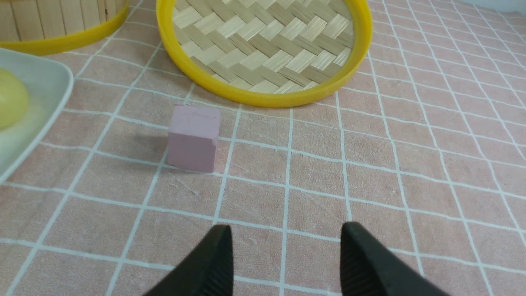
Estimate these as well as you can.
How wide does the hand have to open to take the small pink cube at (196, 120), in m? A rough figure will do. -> 0.03 m
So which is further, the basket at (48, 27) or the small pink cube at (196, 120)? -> the basket
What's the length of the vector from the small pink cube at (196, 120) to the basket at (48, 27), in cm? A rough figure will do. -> 19 cm
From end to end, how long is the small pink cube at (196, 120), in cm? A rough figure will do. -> 5 cm
